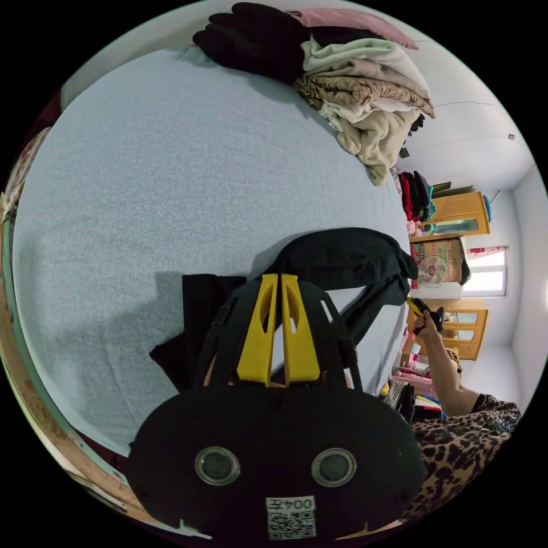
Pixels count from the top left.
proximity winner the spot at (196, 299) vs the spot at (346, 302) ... The spot at (196, 299).
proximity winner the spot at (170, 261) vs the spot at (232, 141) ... The spot at (170, 261).
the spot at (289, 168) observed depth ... 27.3 centimeters.
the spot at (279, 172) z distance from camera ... 25.9 centimeters.
